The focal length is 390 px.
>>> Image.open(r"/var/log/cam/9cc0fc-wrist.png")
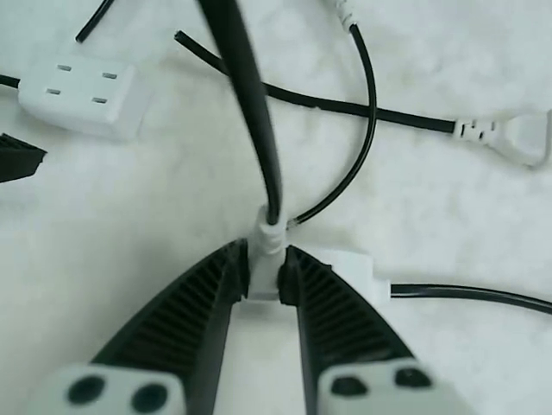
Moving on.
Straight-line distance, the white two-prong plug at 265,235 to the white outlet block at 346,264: five centimetres.
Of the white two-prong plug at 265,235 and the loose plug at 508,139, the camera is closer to the white two-prong plug.
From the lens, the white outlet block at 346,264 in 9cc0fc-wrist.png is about fifteen centimetres away.
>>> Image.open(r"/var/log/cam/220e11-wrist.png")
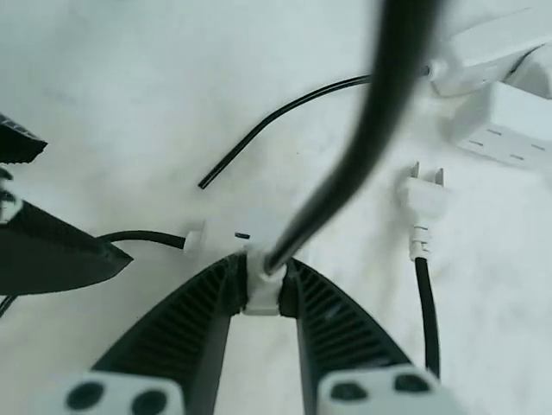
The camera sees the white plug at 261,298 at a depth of thirteen centimetres.
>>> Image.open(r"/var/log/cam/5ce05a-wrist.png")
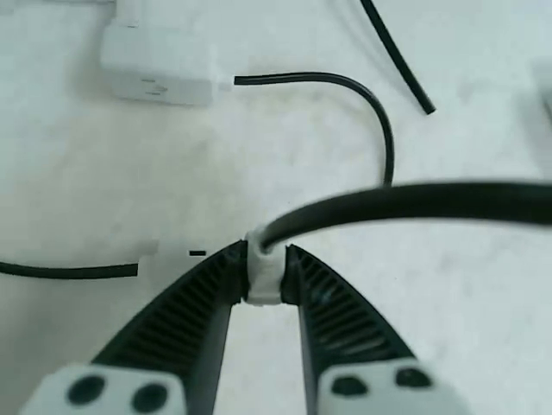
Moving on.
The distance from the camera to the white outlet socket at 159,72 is sixteen centimetres.
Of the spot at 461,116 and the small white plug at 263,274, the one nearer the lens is the small white plug at 263,274.
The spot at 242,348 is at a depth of seventeen centimetres.
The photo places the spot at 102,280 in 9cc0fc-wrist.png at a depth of sixteen centimetres.
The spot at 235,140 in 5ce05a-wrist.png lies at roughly nineteen centimetres from the camera.
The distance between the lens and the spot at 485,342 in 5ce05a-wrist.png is nineteen centimetres.
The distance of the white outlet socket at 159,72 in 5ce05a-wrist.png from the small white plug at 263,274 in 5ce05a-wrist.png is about ten centimetres.
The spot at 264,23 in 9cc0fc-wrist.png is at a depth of eighteen centimetres.
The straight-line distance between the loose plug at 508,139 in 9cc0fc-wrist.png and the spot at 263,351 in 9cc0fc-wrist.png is thirteen centimetres.
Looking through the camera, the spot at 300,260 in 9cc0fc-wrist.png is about thirteen centimetres away.
